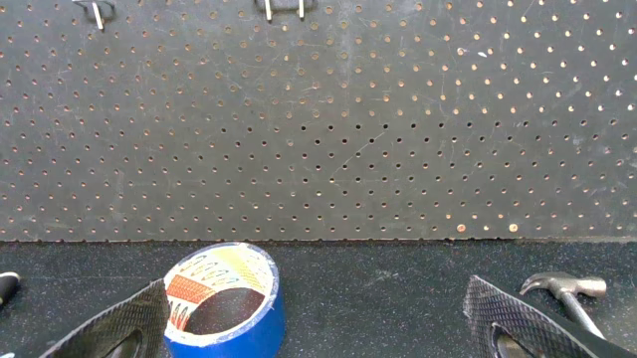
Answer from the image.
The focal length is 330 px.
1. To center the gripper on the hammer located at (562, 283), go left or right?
Relative to my fingers, the hammer located at (562, 283) is on my right.
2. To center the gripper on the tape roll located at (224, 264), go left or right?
Relative to my fingers, the tape roll located at (224, 264) is on my left.
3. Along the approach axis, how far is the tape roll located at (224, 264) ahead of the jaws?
Ignoring sideways offset, the tape roll located at (224, 264) is ahead of the fingertips along the gripper's axis by 12.7 centimeters.
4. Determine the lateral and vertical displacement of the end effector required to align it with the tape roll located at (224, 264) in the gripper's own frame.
The sideways and vertical offset from the gripper's axis to the tape roll located at (224, 264) is 7.8 centimeters left and 11.1 centimeters down.
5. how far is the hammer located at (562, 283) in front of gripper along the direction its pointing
Along the gripper's pointing direction, the hammer located at (562, 283) lies ahead of the fingertips by 12.2 centimeters.
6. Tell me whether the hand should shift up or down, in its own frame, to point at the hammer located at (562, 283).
In the gripper frame, the vertical direction toward the hammer located at (562, 283) is down.
